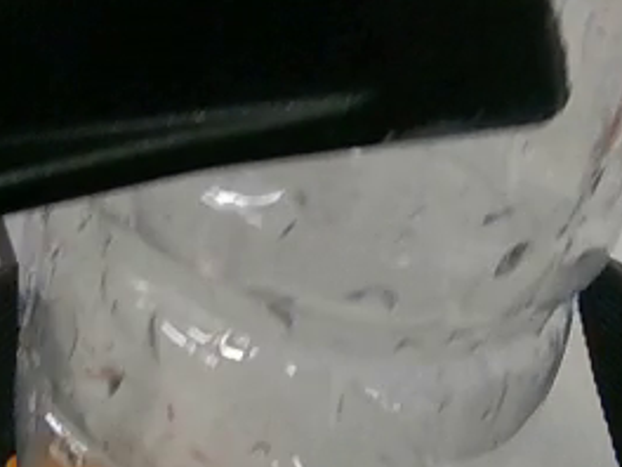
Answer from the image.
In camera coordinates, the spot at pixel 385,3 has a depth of 6.0 centimeters.
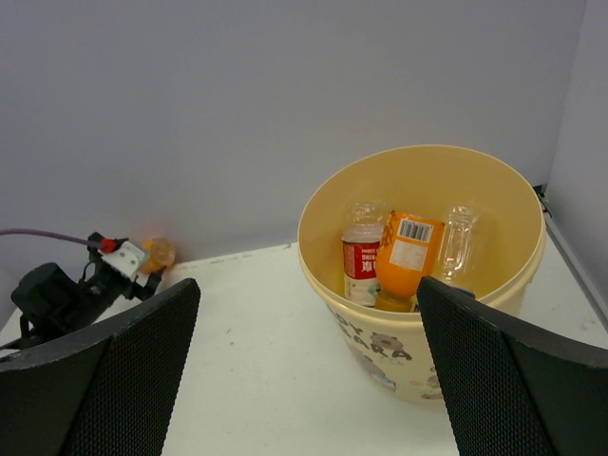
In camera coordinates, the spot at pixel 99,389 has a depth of 7.8 centimeters.
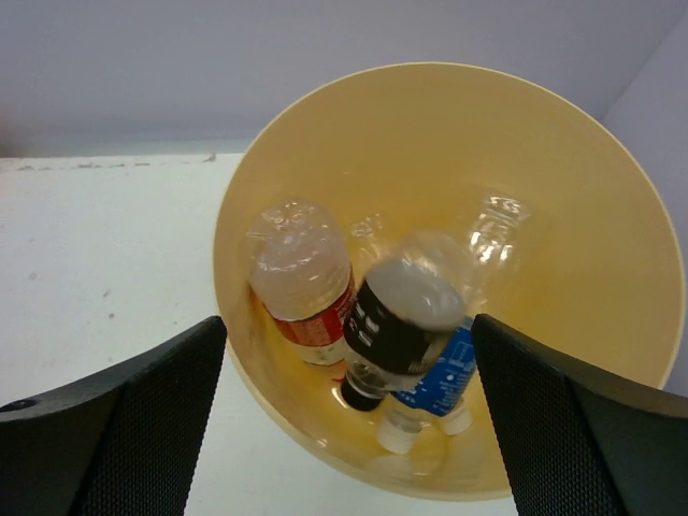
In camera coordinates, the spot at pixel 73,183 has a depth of 51.2 centimeters.
